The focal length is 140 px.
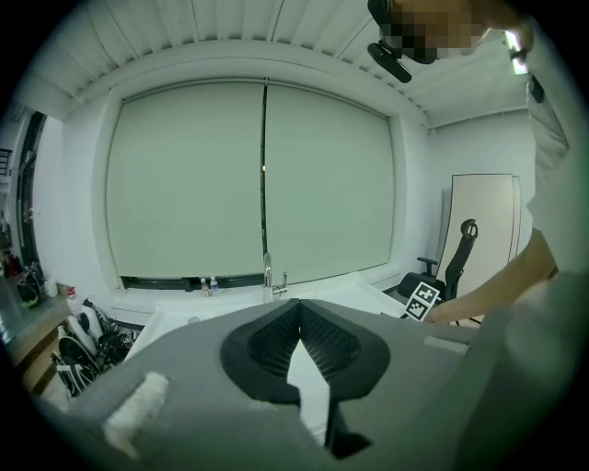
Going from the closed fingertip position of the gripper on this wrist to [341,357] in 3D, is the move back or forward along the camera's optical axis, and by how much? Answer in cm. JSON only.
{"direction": "back", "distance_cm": 5.0}

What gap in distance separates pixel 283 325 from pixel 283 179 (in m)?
1.216

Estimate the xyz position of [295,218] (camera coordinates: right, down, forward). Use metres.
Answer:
(0.005, -0.122, 1.263)

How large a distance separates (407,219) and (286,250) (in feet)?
5.107

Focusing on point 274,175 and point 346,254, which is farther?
point 346,254

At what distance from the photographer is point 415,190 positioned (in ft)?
4.889

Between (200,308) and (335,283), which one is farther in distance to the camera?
(335,283)

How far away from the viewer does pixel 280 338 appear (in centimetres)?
7.9

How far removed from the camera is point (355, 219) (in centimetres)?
145.8

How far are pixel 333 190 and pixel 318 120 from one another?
29.47 inches

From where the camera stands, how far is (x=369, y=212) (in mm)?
1505

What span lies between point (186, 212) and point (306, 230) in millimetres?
1080

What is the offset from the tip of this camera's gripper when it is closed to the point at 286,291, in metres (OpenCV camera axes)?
(-0.046, 0.205, 0.465)

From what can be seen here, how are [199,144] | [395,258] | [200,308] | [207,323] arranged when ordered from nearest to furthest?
1. [207,323]
2. [200,308]
3. [199,144]
4. [395,258]

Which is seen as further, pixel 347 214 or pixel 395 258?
pixel 395 258

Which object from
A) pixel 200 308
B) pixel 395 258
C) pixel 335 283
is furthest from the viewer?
pixel 395 258

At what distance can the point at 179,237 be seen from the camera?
0.989 metres

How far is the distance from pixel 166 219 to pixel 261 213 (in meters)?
0.848

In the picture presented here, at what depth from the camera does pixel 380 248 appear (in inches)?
65.06

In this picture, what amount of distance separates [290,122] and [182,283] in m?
1.873

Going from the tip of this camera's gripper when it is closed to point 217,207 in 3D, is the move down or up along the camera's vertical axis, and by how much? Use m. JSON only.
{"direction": "up", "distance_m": 0.255}

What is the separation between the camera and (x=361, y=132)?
133.8 cm

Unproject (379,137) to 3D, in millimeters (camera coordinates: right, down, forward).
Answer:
(1085, -1217, 1424)

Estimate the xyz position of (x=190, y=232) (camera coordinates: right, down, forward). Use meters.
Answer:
(-0.891, 0.004, 1.012)

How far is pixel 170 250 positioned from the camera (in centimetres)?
97.5

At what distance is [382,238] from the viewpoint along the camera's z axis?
5.360ft

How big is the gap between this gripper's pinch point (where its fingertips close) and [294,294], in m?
0.538
